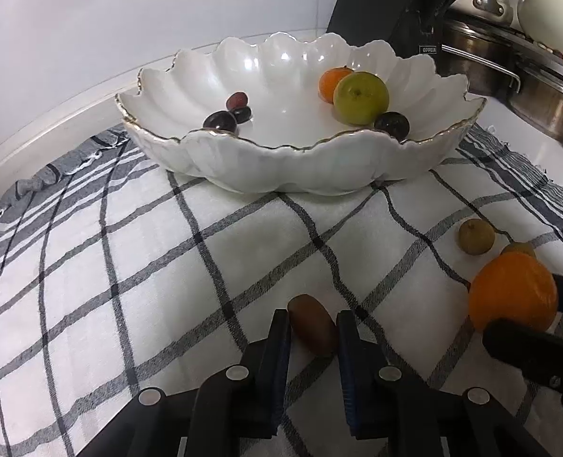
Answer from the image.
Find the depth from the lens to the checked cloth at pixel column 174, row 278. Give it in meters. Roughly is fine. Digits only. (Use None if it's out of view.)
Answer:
0.15
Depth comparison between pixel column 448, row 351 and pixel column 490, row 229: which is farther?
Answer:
pixel column 490, row 229
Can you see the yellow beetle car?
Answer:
No
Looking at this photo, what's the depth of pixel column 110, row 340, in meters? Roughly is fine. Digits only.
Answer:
0.13
